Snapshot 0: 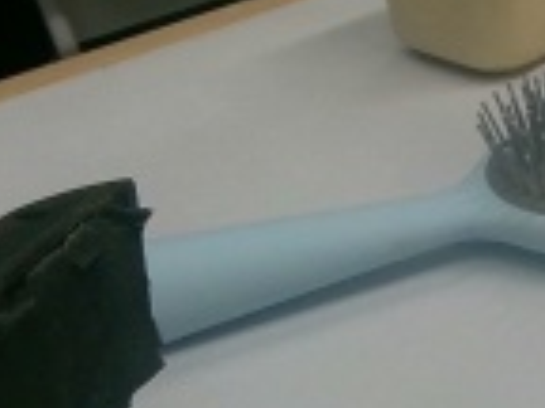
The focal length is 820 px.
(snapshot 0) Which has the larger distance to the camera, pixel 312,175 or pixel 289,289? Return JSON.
{"value": "pixel 312,175"}
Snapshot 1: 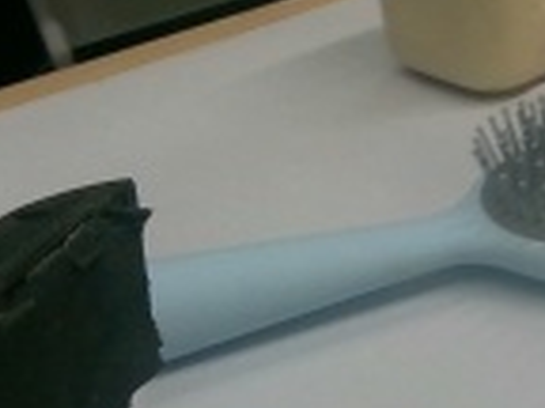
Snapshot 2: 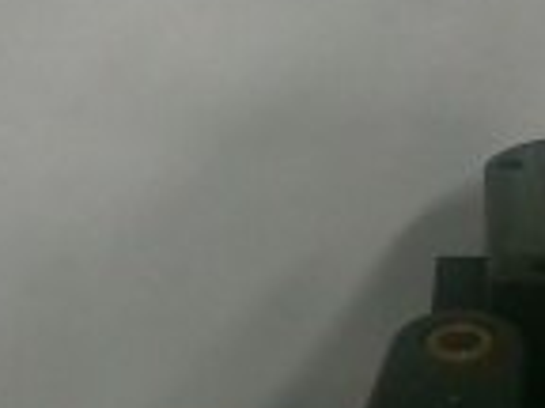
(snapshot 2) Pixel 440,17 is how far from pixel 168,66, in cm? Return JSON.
{"value_cm": 4.2}
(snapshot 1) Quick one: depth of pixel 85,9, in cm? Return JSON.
{"value_cm": 183.7}
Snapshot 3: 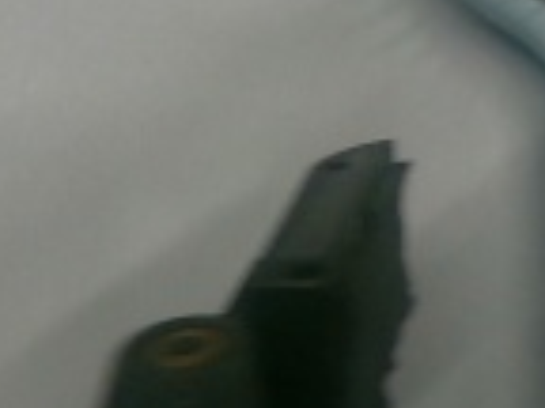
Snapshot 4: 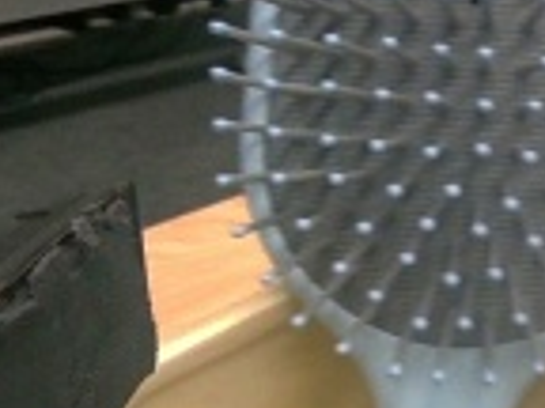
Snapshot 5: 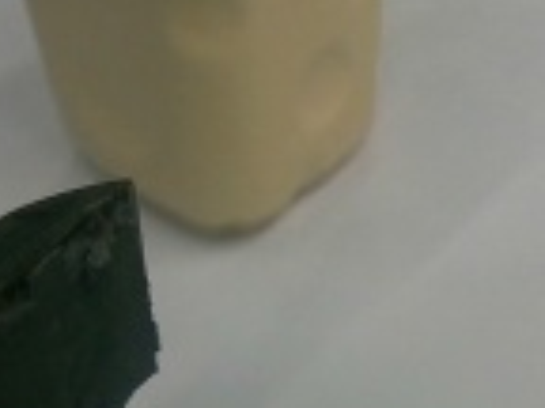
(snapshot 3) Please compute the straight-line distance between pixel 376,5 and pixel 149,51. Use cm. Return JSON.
{"value_cm": 4.9}
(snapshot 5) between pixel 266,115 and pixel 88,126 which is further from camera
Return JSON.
{"value": "pixel 88,126"}
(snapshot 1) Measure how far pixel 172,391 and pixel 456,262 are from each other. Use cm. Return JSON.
{"value_cm": 8.8}
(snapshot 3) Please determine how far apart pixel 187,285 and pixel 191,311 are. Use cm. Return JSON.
{"value_cm": 0.5}
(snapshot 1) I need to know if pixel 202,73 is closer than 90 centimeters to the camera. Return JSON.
{"value": true}
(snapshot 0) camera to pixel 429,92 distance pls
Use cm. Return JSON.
{"value_cm": 35.3}
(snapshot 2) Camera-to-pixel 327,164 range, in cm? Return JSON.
{"value_cm": 12.1}
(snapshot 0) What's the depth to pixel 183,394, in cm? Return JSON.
{"value_cm": 23.2}
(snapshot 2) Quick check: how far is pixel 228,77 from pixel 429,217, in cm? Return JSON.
{"value_cm": 3.8}
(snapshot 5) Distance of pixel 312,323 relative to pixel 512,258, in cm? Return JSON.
{"value_cm": 6.9}
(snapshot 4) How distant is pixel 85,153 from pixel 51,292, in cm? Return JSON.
{"value_cm": 168.4}
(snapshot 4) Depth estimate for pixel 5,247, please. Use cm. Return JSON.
{"value_cm": 8.1}
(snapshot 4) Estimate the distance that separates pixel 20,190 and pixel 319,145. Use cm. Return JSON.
{"value_cm": 158.6}
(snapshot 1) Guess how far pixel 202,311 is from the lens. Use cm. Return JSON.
{"value_cm": 24.0}
